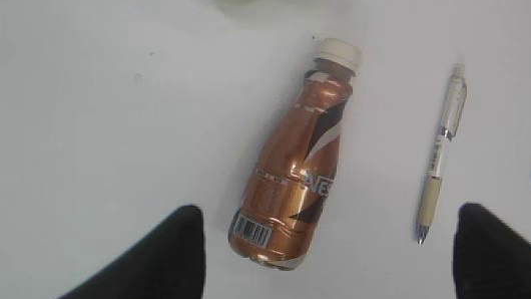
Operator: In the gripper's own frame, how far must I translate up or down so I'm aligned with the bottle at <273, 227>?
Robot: You'd move 11.8 centimetres down.
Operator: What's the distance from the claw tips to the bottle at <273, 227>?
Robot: It's 21.6 centimetres.
